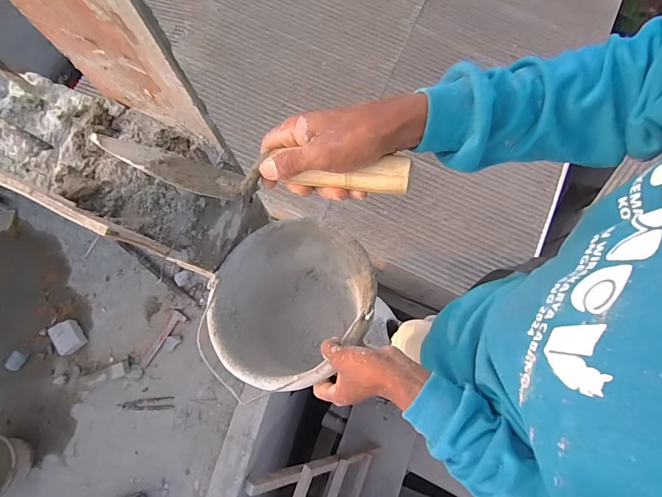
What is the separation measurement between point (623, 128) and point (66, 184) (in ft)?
1.77

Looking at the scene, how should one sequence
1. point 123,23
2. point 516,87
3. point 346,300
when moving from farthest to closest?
point 346,300
point 516,87
point 123,23

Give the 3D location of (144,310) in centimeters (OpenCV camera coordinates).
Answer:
(-80.4, 26.4, 158.4)

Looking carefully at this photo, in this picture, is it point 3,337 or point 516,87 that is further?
point 3,337

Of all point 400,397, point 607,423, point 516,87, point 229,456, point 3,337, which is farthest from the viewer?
point 3,337

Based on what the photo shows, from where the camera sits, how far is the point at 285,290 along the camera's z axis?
0.69 m

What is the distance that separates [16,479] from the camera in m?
1.42

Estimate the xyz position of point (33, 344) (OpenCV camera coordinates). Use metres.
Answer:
(-1.283, 0.413, 1.558)

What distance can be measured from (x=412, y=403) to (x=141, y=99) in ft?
1.40

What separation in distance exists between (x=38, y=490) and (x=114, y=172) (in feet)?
5.62

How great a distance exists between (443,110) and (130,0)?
23.5 cm

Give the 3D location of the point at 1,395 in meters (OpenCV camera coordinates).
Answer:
(-1.376, 0.611, 1.503)

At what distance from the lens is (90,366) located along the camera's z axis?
1536 mm

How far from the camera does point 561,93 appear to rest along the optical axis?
307 millimetres

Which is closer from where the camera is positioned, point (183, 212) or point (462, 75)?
point (462, 75)

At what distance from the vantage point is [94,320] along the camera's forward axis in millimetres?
1585

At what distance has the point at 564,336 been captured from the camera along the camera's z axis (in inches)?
10.41

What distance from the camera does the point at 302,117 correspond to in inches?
12.23

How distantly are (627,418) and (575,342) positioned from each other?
0.183 ft

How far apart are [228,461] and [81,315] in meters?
0.89

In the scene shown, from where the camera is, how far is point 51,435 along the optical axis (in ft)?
4.85

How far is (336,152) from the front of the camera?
296mm

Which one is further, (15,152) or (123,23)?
(15,152)
